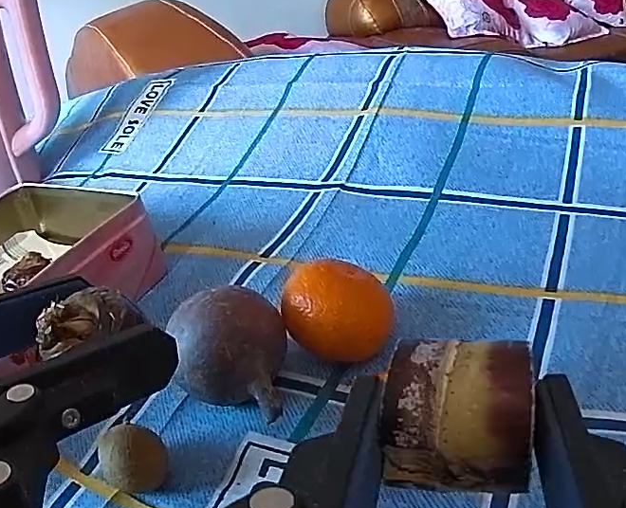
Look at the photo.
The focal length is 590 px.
Measured from the camera, pixel [574, 193] is 310 mm away.
From the viewpoint of this photo, the purple passion fruit seen at [226, 345] is 209 mm away.
Between pixel [90, 133] and pixel [242, 238], the lens is nearest to pixel [242, 238].
From where the picture was taken, pixel [483, 143] is about 363 mm away.
